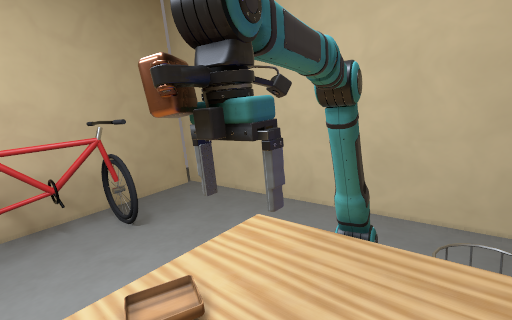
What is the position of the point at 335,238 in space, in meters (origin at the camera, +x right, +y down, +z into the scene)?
(0.251, 0.248, 0.897)

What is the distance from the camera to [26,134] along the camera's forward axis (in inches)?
120.75

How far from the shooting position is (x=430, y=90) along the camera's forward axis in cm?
224.5

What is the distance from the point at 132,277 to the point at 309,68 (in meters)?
2.14

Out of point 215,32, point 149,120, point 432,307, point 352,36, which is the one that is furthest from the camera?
point 149,120

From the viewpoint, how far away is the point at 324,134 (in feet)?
9.65

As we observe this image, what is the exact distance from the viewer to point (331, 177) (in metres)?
3.00

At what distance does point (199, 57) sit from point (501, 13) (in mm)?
2455

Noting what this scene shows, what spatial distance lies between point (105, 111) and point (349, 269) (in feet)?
12.29

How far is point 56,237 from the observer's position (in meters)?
2.98

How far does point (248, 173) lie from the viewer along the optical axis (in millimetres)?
3810

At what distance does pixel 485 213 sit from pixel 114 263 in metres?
2.96

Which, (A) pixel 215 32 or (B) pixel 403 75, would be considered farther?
(B) pixel 403 75

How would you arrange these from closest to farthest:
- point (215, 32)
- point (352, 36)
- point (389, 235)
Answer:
point (215, 32) → point (389, 235) → point (352, 36)

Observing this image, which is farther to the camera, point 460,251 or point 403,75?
point 403,75

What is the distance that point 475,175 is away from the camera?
2172mm

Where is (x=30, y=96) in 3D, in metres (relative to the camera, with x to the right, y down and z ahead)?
(-2.435, -0.686, 3.073)

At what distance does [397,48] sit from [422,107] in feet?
1.72

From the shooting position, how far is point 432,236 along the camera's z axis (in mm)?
2259

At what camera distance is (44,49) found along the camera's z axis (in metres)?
3.14

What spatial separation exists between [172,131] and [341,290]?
4083 millimetres

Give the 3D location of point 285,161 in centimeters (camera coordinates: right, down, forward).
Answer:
(34.8, 1.8, 335.3)

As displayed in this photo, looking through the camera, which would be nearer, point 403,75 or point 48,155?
point 403,75
